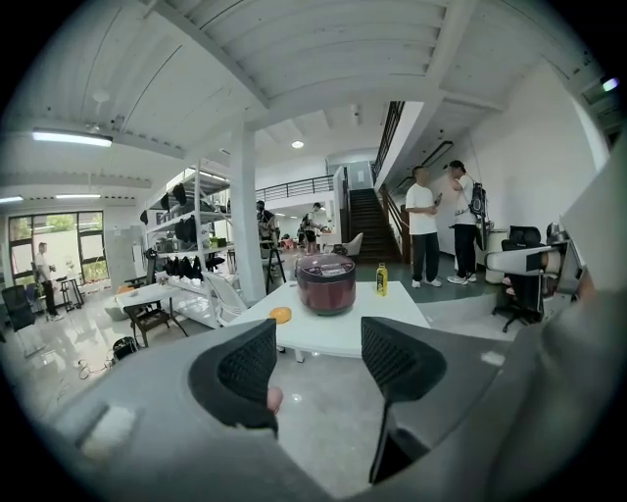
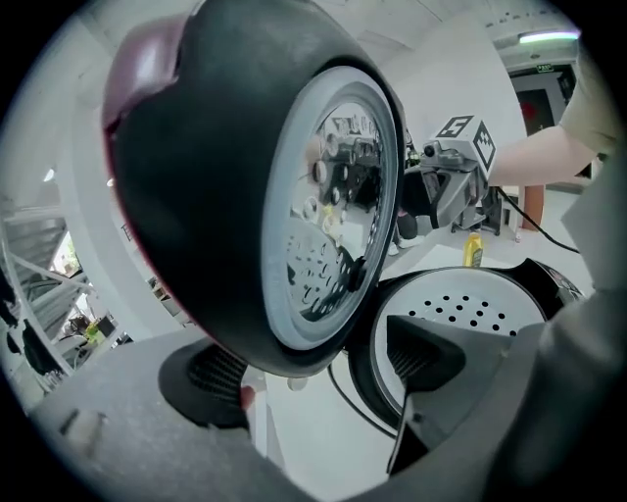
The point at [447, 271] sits 0.20m from the camera.
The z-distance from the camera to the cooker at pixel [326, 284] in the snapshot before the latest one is 0.52m.
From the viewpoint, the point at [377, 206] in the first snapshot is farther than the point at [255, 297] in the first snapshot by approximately 3.27m.
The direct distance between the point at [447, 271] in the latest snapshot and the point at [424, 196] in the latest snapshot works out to 0.13m.
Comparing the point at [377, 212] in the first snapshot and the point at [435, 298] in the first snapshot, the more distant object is the point at [377, 212] in the first snapshot.
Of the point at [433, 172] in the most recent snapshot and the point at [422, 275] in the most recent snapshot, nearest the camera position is the point at [433, 172] in the most recent snapshot.
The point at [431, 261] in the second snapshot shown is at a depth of 0.48m.
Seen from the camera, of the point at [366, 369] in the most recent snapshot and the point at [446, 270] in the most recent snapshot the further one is the point at [446, 270] in the most recent snapshot.
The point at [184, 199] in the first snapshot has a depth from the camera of 1.28m.
